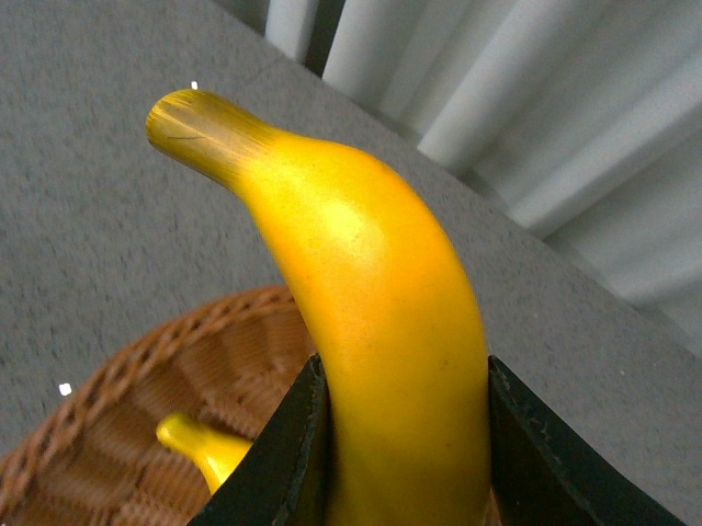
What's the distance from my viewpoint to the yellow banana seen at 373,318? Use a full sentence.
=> The range from the camera to the yellow banana seen at 373,318 is 79mm.
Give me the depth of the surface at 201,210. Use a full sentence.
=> The surface at 201,210 has a depth from the camera of 315mm.
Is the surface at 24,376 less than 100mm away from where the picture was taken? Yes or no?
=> No.
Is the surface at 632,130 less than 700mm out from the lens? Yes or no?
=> Yes.
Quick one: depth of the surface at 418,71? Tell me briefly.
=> From the lens, the surface at 418,71 is about 391mm away.
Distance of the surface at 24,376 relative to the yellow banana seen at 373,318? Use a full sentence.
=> Taking depth into account, the yellow banana seen at 373,318 and the surface at 24,376 are 252mm apart.
